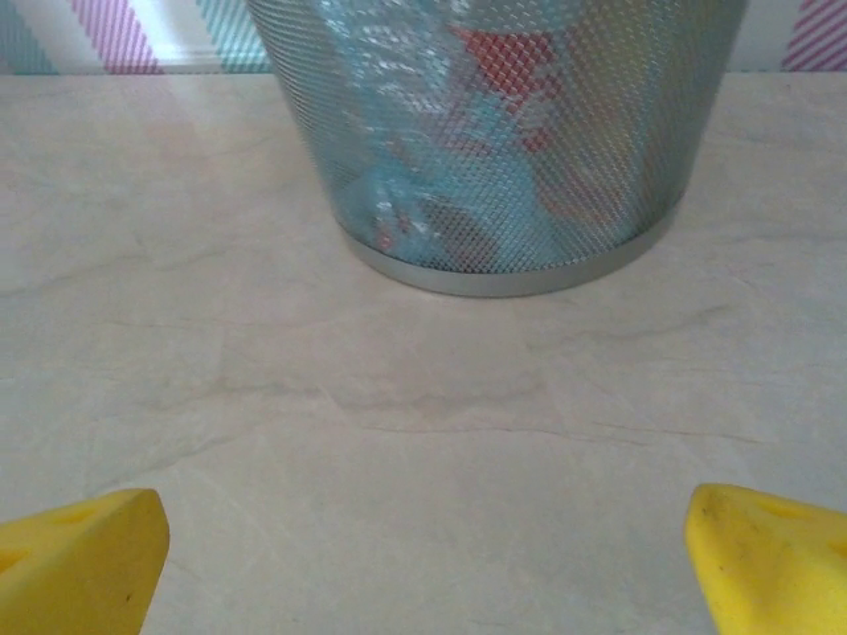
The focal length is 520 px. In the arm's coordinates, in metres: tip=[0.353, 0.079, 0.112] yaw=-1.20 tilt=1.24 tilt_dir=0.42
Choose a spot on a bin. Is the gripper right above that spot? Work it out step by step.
Bin: at (397, 119)
Where the gripper would land: below the picture
Offset right in the picture ≈ -0.007 m
Offset up in the picture ≈ 0.139 m
Picture right, in the arm's axes = (cos(yaw), sin(yaw)) = (cos(-1.20), sin(-1.20)) = (0.362, -0.932)
Picture up, in the arm's axes = (-sin(yaw), cos(yaw)) = (0.932, 0.362)
Move = offset right × picture right + offset up × picture up = -0.007 × (0.362, -0.932) + 0.139 × (0.932, 0.362) = (0.127, 0.057) m
Target = tip + move = (0.353, 0.079) + (0.127, 0.057) = (0.480, 0.136) m
Length of the move = √(0.127² + 0.057²) = 0.139 m
Lined up (within 0.02 m)? 0.139 ≥ 0.02, so no
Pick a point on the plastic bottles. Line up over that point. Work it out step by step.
Plastic bottles: at (508, 58)
Where the gripper would land: below the picture
Offset right in the picture ≈ 0.031 m
Offset up in the picture ≈ 0.130 m
Picture right, in the arm's axes = (cos(yaw), sin(yaw)) = (cos(-1.20), sin(-1.20)) = (0.362, -0.932)
Picture up, in the arm's axes = (-sin(yaw), cos(yaw)) = (0.932, 0.362)
Move = offset right × picture right + offset up × picture up = 0.031 × (0.362, -0.932) + 0.130 × (0.932, 0.362) = (0.132, 0.018) m
Target = tip + move = (0.353, 0.079) + (0.132, 0.018) = (0.485, 0.097) m
Length of the move = √(0.132² + 0.018²) = 0.133 m
Lined up before moving (within 0.02 m)? 0.133 ≥ 0.02, so no
